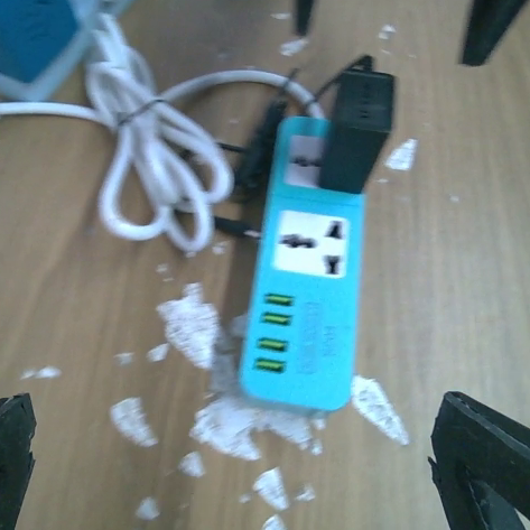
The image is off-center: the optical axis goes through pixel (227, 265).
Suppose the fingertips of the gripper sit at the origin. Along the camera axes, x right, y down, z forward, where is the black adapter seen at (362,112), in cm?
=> (5.7, -10.1, 9.4)
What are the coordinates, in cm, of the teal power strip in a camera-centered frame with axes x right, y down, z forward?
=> (3.3, 3.5, 19.8)
